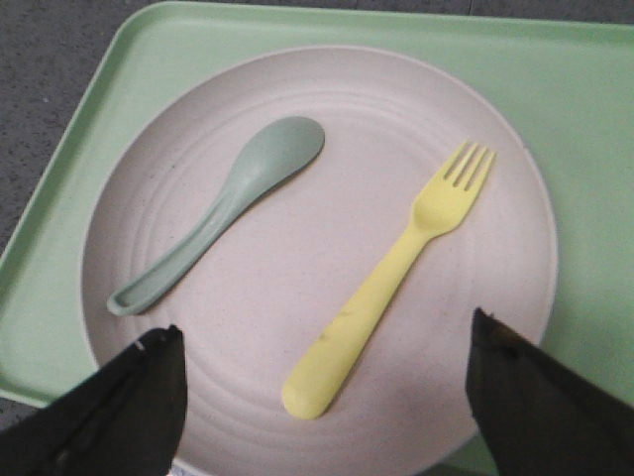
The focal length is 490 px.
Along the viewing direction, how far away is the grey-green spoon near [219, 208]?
The distance between the lens and the grey-green spoon near [219, 208] is 26.8 centimeters.

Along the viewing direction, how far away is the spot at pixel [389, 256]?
The distance between the lens and the spot at pixel [389, 256] is 24.1 centimeters.

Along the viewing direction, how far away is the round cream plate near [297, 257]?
The distance between the lens and the round cream plate near [297, 257] is 25.6 centimeters.

